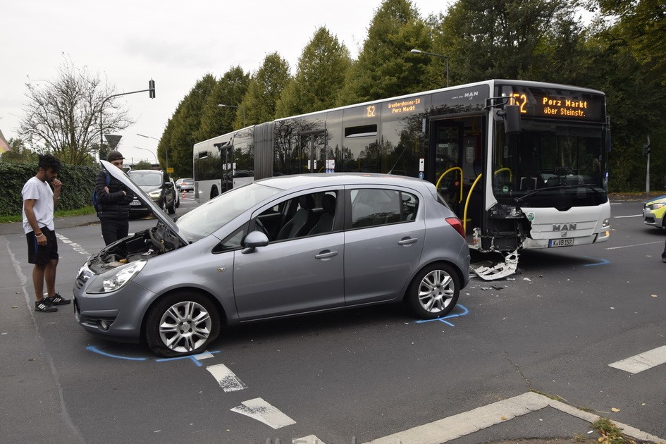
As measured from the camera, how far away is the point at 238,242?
535cm

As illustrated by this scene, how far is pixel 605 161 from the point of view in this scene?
956 cm

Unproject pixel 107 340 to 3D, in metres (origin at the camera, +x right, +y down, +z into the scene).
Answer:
(-2.13, 1.12, 5.37)

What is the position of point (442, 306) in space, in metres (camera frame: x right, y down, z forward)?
(1.25, 0.97, 6.46)

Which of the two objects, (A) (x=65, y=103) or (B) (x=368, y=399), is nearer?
(B) (x=368, y=399)

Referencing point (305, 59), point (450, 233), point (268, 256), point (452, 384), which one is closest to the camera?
point (452, 384)

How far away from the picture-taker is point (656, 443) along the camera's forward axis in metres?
3.56

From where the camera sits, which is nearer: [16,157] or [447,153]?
[447,153]

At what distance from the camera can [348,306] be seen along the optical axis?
19.2 feet

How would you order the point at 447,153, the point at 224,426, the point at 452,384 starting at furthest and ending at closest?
the point at 447,153
the point at 452,384
the point at 224,426

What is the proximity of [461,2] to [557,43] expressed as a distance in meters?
5.95

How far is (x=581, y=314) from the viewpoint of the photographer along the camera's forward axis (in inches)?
261

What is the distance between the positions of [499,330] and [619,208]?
19.4 metres

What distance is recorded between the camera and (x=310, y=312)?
5.64 meters

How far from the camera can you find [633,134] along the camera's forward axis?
33420 millimetres

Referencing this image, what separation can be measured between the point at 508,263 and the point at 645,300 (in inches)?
86.7

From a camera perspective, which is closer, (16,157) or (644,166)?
(16,157)

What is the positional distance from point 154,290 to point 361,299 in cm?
209

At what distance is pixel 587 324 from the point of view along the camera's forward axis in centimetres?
622

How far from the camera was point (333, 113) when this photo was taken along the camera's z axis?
44.1 ft

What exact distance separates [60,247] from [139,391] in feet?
32.5

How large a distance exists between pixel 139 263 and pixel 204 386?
134 centimetres

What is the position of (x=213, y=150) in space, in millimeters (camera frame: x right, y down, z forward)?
(-5139, -3067, 24428)
